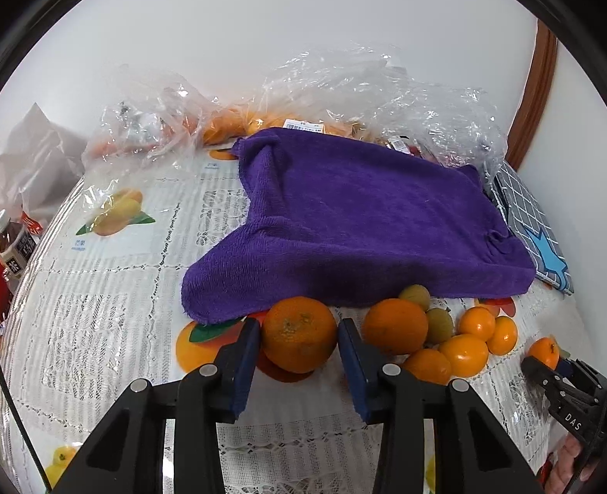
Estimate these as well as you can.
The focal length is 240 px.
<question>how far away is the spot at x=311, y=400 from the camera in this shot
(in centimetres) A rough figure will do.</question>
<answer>About 11 cm.</answer>
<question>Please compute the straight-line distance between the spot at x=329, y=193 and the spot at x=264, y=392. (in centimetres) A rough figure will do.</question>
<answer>About 19 cm.</answer>
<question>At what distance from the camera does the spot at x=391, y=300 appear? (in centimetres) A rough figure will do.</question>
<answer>About 13 cm.</answer>
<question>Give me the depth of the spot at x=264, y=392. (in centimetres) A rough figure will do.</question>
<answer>About 11 cm.</answer>
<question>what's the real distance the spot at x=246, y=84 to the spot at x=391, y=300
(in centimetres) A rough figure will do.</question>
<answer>About 39 cm.</answer>
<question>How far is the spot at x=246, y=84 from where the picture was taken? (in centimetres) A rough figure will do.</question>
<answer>About 33 cm.</answer>
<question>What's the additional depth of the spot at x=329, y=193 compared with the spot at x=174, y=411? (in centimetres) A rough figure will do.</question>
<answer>About 19 cm.</answer>
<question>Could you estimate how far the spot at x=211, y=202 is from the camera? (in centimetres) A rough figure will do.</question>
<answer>About 21 cm.</answer>
